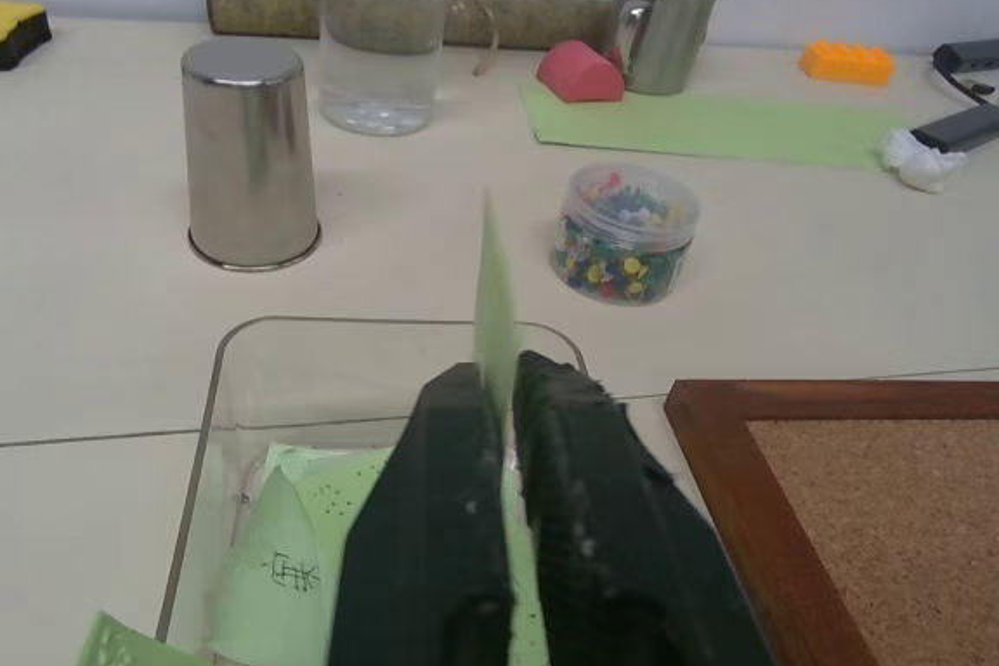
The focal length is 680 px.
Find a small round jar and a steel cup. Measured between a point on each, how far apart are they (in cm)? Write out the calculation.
Small round jar: pixel (626, 233), depth: about 29.8 cm
Steel cup: pixel (248, 153), depth: about 27.7 cm
Gap across the image: about 16.3 cm
Depth gap = 29.8 - 27.7 = 2.1 cm
Total distance = sqrt(gap across the image^2 + depth gap^2) = sqrt(16.3^2 + 2.1^2) = 16.4 cm
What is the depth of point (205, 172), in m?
0.286
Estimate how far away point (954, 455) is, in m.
0.243
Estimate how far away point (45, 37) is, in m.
0.475
